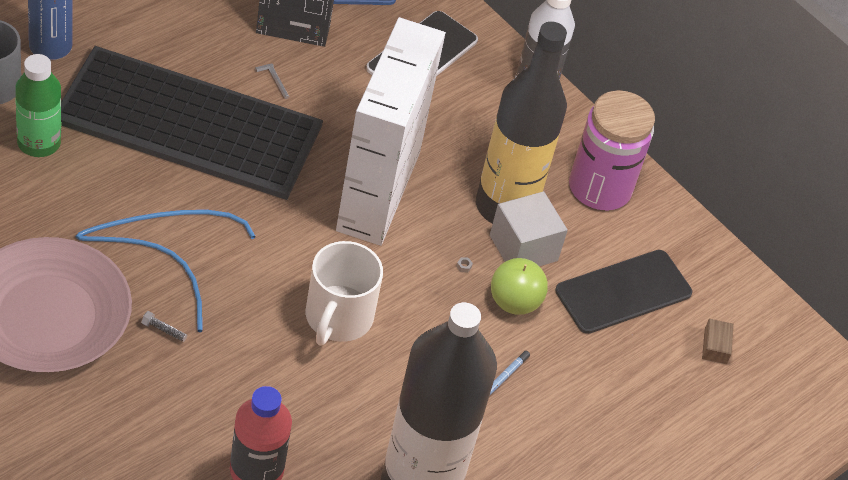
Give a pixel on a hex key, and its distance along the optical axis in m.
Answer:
(275,77), 2.479 m

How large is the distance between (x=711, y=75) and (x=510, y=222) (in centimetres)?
47.5

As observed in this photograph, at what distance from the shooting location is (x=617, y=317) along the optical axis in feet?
7.600

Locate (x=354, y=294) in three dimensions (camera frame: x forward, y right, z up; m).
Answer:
(2.289, -0.080, -0.063)

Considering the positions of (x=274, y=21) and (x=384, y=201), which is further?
(x=274, y=21)

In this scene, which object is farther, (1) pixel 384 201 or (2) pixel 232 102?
(2) pixel 232 102

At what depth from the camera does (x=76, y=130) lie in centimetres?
238.5

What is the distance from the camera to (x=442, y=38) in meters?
2.269

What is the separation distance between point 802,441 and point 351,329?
528 mm

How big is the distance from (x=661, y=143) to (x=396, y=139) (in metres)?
0.697

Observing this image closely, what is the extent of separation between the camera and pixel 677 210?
8.017 ft

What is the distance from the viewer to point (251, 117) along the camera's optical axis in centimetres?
241.7

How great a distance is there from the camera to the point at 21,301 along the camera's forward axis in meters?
2.217

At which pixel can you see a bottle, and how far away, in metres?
(261, 437), 2.037 metres

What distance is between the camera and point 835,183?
2544mm

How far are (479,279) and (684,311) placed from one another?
0.246 meters

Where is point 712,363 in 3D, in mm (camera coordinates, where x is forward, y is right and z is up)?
(2305, 336, -144)

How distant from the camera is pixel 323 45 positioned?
8.297 feet

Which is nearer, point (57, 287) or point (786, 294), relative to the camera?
point (57, 287)
